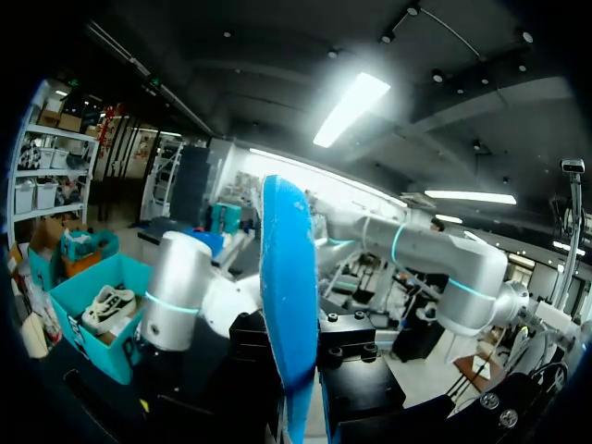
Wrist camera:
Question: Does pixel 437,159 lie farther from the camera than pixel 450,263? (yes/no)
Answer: yes

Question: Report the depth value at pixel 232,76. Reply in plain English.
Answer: Depth: 230 cm.

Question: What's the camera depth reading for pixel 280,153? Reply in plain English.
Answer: That's 422 cm.

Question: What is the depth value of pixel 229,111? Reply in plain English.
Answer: Estimated at 355 cm.

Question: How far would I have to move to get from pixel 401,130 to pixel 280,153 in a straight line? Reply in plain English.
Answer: approx 279 cm

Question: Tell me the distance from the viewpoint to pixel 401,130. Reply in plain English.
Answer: The camera is 215 cm from pixel 401,130.

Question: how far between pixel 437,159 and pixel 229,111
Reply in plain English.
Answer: Close to 427 cm.

